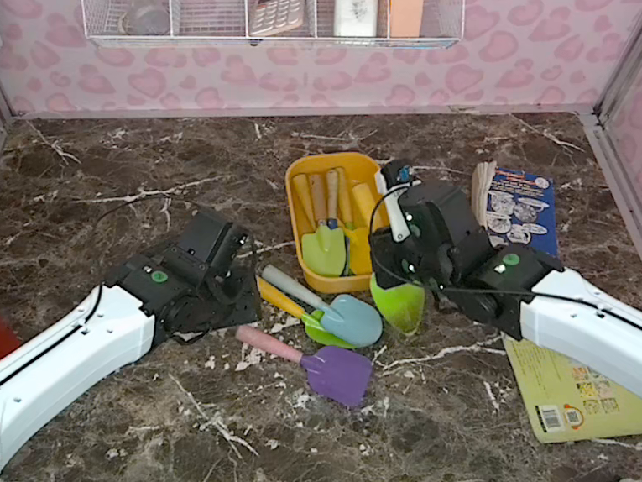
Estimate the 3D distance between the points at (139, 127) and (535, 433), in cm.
83.8
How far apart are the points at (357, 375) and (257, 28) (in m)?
0.523
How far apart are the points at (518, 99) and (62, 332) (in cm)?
103.2
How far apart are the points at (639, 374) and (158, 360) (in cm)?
63.9
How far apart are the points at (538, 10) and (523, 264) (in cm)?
67.1
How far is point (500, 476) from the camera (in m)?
0.816
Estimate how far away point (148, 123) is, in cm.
123.3
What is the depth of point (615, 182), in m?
1.151
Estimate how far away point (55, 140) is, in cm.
119.6
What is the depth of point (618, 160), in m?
1.212
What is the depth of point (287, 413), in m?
0.865
